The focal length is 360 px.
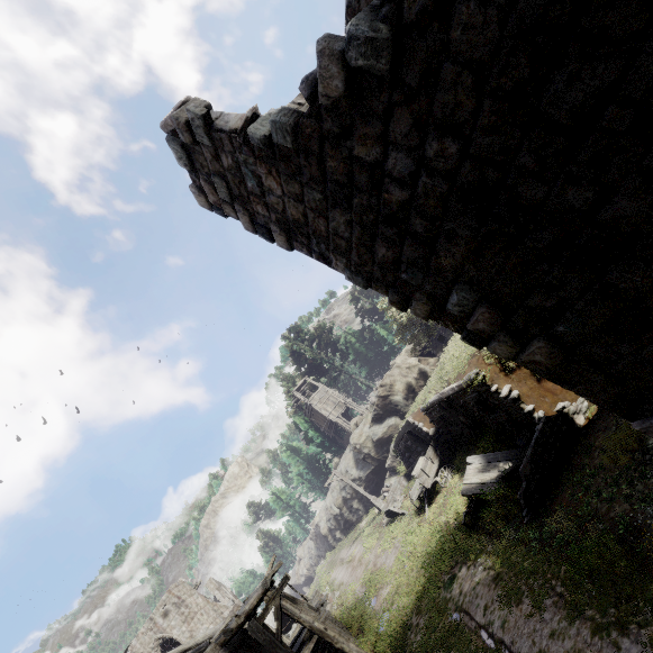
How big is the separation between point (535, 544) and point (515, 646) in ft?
7.60

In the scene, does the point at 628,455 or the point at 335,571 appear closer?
the point at 628,455

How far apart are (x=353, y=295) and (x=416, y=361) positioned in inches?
869

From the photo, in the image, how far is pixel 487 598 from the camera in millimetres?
9074

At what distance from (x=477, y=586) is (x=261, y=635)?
589 centimetres

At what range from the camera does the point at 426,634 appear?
10679 mm

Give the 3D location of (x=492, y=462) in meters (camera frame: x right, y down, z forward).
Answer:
(5.78, 4.74, 12.46)

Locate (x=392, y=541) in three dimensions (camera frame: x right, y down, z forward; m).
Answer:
(3.54, 11.49, 19.01)

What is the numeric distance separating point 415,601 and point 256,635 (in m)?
6.16

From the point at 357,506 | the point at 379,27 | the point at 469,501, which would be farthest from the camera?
the point at 357,506

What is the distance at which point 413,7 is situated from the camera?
279 cm

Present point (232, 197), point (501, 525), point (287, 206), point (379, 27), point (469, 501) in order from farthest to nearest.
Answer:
point (469, 501) → point (501, 525) → point (232, 197) → point (287, 206) → point (379, 27)

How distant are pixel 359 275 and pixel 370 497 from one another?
2575 centimetres

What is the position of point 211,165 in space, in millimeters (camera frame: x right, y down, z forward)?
(-1954, -2732, 6173)

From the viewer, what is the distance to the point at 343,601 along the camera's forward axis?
2155cm

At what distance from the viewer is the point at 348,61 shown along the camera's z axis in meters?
3.31

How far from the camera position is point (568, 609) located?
660 cm

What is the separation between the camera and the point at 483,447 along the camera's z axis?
590 inches

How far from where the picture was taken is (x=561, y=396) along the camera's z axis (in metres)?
10.6

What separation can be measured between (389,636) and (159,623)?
2300cm

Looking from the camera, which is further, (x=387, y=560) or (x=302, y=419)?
(x=302, y=419)

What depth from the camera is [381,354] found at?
51.3m
